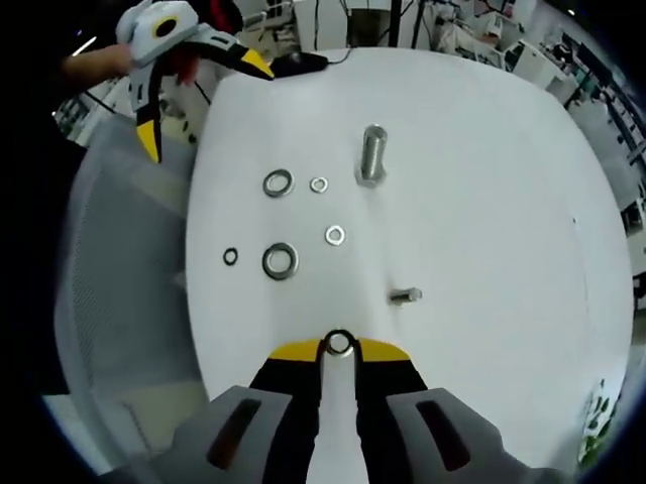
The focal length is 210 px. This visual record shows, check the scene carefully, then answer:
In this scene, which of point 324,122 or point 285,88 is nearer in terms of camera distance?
point 324,122

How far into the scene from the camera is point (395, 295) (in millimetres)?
168

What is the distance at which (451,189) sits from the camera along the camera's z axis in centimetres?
20.4

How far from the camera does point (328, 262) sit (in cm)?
19.2

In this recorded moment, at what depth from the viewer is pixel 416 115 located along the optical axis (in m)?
0.239

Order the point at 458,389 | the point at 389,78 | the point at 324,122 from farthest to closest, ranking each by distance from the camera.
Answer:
the point at 389,78
the point at 324,122
the point at 458,389

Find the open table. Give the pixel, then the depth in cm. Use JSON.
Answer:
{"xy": [485, 150], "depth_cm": 21.8}

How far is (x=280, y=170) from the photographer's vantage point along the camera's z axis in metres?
0.224

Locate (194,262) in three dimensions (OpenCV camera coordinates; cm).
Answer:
(-15.1, 1.8, 20.4)

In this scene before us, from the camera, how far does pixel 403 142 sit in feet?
0.739

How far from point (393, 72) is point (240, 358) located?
47.7 cm

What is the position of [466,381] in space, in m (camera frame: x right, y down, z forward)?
(0.135, 0.133, 0.148)

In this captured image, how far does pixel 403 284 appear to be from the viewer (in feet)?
0.596

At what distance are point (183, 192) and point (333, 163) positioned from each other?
8.03 inches

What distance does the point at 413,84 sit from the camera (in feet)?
0.863

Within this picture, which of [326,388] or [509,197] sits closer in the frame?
[326,388]

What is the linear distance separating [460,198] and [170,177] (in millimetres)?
361

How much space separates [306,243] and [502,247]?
0.214 m
